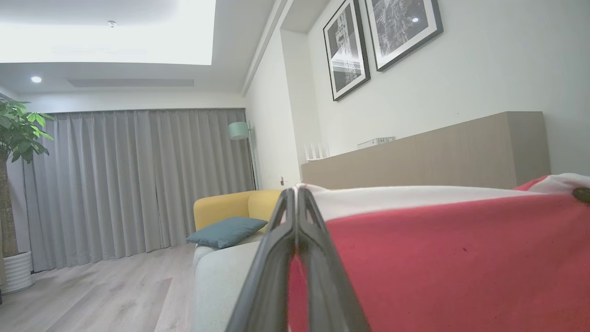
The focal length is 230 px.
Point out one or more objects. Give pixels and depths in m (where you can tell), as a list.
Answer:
- plant (18, 133)
- blue cushion (228, 230): 1.674 m
- white band (414, 198)
- curtain (138, 184): 3.187 m

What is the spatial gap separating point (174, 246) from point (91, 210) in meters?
1.18

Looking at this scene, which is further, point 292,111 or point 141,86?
point 141,86

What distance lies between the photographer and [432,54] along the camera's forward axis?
3.511ft

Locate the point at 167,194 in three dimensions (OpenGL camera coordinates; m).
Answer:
(-1.904, -0.278, -3.330)

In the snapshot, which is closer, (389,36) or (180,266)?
(389,36)

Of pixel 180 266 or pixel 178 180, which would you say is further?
pixel 178 180

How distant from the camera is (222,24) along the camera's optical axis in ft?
7.37

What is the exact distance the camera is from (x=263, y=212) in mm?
2045

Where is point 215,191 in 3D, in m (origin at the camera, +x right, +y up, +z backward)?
(-1.285, -0.239, -3.602)

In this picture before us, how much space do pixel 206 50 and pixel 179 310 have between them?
264.9 centimetres

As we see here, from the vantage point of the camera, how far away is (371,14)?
4.501 ft

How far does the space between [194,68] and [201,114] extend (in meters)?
0.80

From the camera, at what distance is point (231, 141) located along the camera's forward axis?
3.75 metres

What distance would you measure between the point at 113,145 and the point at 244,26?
2.46 m

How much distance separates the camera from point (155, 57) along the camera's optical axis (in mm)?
2566

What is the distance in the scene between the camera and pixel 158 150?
3330mm

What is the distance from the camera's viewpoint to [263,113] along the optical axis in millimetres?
2899
